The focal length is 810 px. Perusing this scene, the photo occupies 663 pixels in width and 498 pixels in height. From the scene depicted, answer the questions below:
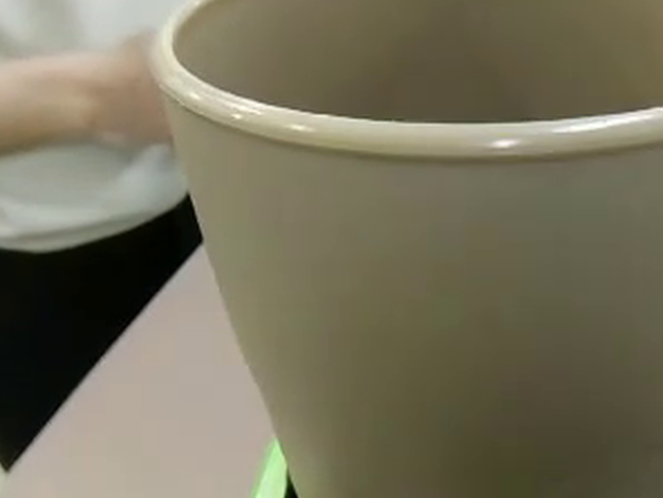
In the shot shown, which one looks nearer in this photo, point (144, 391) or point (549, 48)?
point (549, 48)

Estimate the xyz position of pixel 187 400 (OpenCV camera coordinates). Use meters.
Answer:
(-0.068, 0.071, 0.375)

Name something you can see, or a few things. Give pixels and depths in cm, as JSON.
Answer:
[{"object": "tan-brown cup", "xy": [498, 288], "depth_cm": 6.7}]

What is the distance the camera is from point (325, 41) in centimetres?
11.7

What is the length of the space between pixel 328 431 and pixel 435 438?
0.013 m

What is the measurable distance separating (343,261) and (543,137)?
0.021 m

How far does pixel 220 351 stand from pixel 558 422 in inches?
13.34

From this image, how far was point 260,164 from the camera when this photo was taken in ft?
0.225

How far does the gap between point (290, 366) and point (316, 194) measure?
0.98 inches

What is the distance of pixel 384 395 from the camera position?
0.078 m

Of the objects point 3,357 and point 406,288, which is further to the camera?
point 3,357

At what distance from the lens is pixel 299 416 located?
9.0 cm

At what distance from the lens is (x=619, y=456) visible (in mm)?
80

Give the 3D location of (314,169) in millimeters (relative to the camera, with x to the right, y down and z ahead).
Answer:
(-1, -6, 65)

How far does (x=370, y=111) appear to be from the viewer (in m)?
0.124

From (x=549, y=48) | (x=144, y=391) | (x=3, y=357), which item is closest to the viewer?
(x=549, y=48)

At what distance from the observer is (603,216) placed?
6.2cm

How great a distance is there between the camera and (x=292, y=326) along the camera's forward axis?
0.261 ft
